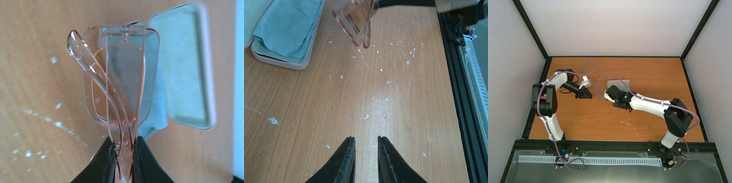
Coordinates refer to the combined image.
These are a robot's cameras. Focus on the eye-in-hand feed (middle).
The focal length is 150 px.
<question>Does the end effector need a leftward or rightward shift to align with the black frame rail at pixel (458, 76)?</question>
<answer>right</answer>
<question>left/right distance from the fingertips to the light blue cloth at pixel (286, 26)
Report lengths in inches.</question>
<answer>4.7 inches to the left</answer>
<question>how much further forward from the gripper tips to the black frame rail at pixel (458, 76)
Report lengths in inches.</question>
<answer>roughly 11.2 inches</answer>
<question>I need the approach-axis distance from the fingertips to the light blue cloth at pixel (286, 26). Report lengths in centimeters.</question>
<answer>roughly 16.5 centimeters</answer>
